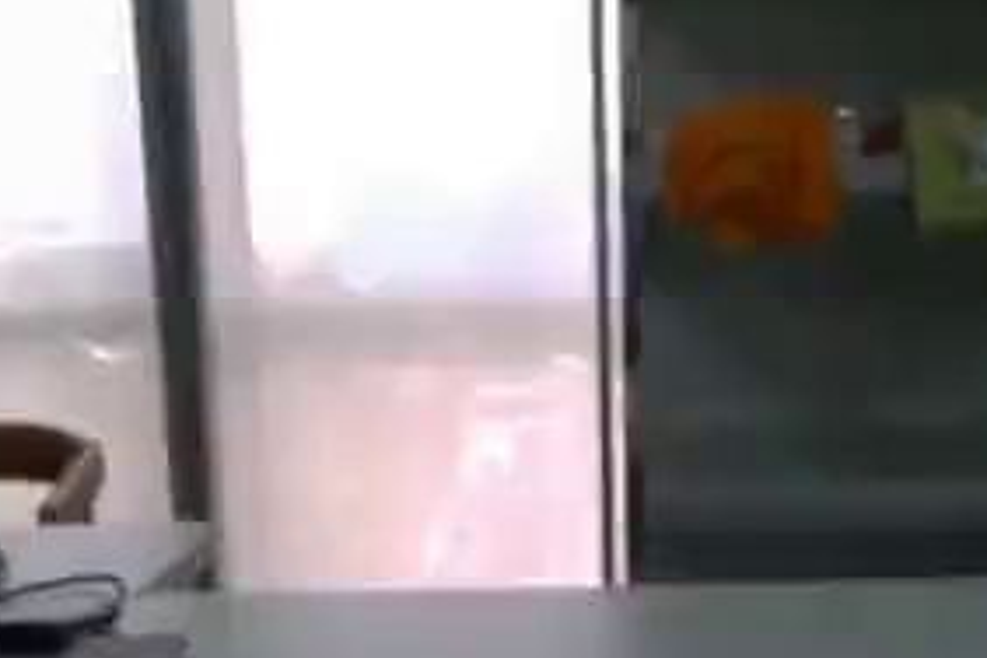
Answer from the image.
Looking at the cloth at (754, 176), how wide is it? 0.18 m
